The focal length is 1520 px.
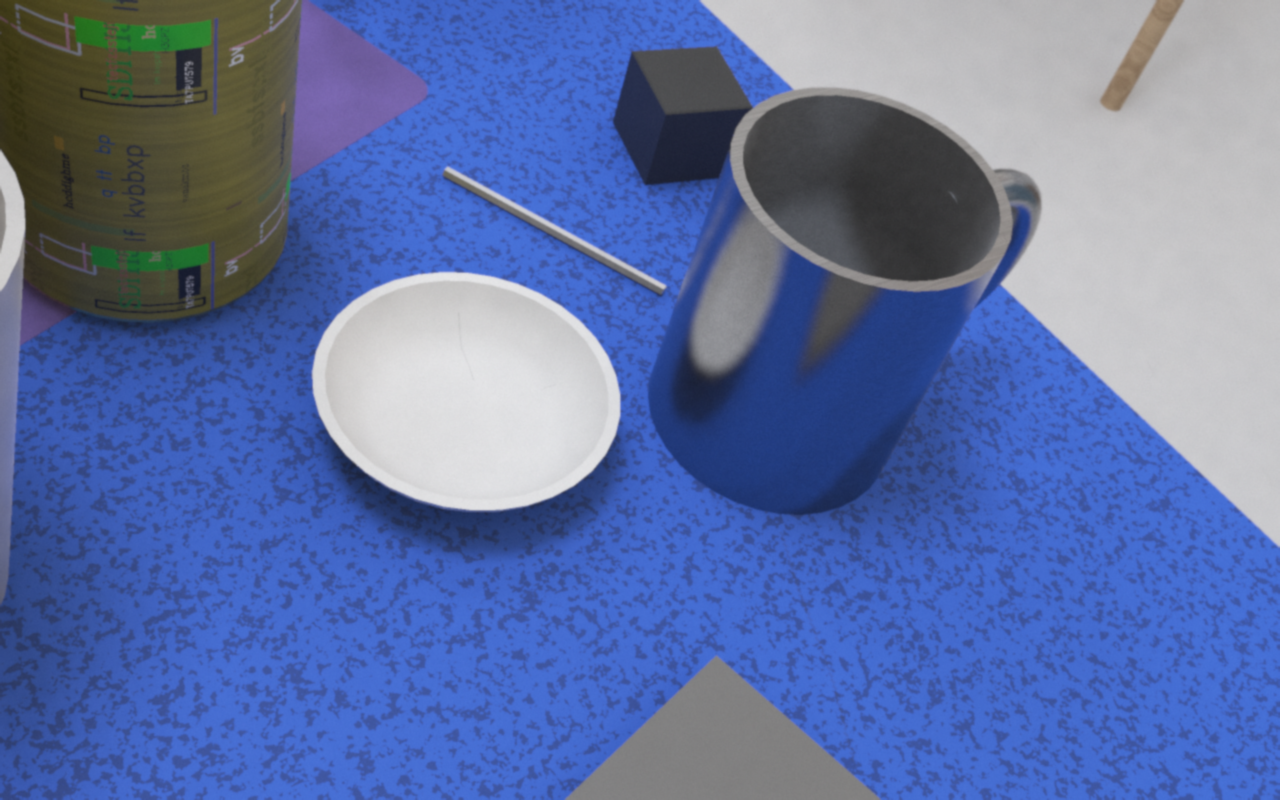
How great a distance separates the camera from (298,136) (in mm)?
449

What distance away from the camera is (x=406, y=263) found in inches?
16.77

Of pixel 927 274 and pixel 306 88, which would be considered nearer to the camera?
pixel 927 274

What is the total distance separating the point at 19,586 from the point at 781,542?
182mm

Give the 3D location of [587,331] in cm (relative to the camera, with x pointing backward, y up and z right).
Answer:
(-40.0, 1.8, -1.4)

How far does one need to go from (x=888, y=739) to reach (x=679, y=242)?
0.544 feet

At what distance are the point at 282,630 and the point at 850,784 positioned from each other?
0.133 m

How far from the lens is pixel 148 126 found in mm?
339

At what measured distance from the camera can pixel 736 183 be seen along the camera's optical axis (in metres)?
0.346

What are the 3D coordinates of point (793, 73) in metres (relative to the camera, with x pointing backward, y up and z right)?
(-1.779, 0.382, 0.179)

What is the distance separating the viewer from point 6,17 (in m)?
0.323

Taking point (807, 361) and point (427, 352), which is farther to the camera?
point (427, 352)

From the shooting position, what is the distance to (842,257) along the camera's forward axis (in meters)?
0.415

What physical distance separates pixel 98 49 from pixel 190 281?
0.074m

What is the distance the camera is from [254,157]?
365 millimetres

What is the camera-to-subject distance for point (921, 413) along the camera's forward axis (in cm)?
43.3

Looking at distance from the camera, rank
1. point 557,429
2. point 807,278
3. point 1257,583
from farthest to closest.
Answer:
point 1257,583, point 557,429, point 807,278
